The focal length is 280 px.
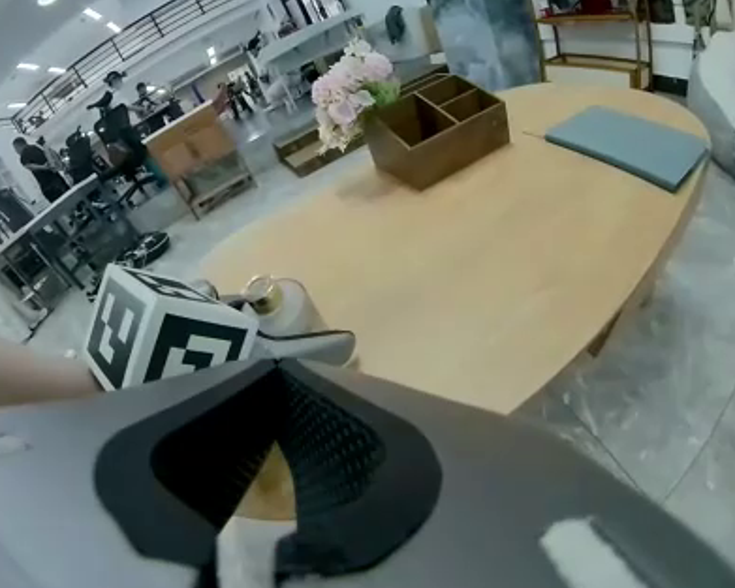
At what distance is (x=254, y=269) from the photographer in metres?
0.41

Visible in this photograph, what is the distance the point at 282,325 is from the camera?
233 millimetres

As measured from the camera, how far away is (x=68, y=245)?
153.0 cm

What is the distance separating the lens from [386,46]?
7.558 ft

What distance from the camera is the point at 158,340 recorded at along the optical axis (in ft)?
0.39

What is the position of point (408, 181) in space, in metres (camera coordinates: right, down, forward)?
(0.070, -0.169, 0.426)

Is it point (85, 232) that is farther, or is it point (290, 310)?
point (85, 232)

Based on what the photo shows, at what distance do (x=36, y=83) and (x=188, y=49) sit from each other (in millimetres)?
2769

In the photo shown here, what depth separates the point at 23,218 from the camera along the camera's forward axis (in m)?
1.48

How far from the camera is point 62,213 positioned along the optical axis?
1297 mm

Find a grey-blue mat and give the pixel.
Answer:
(626, 143)

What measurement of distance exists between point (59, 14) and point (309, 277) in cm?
589.7

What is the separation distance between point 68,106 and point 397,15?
4934 millimetres

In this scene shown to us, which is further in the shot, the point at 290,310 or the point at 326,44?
the point at 326,44

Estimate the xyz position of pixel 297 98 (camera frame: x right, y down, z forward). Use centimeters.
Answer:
(-74.8, -240.5, 290.7)

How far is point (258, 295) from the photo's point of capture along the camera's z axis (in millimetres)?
226

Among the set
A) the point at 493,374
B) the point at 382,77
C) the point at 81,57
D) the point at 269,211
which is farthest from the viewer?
the point at 81,57

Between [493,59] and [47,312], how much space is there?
406.9 cm

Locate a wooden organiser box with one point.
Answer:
(435,132)
